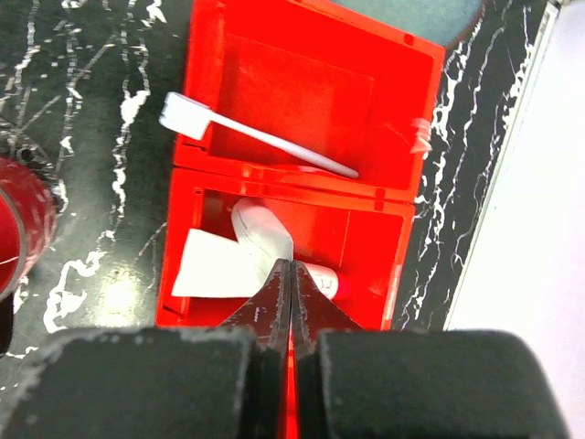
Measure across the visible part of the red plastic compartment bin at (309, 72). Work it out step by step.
Real size ≈ 18.3 cm
Edges: (186, 75), (432, 111)
Size in pixels = sqrt((432 - 186)^2 + (111 - 75)^2) = 249 px
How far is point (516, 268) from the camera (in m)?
0.444
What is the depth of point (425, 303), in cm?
41.4
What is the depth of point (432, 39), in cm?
33.3
